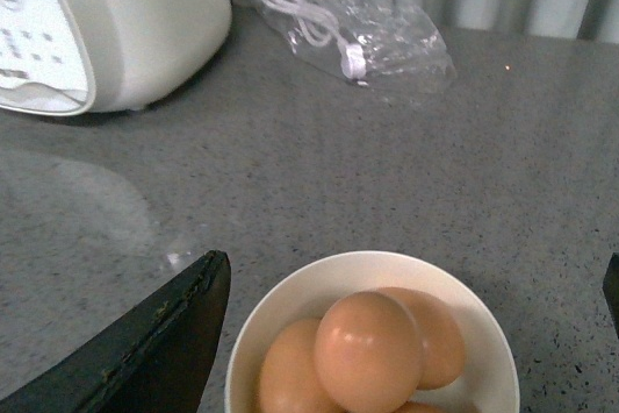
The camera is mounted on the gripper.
Query: Vertical offset of the egg at pixel [368, 348] w.r.t. gripper axis, end-effector frame. Report lengths in inches.
Result: Down by 2.6 inches.
Query: Aligning with the white bowl at pixel [271, 299]. Lateral correction? Vertical correction (inches)?
Result: Left by 2.1 inches / down by 3.4 inches.
Query: How far should you strafe to line up with the egg at pixel [368, 348] (inches)?
Result: Left by 0.4 inches.
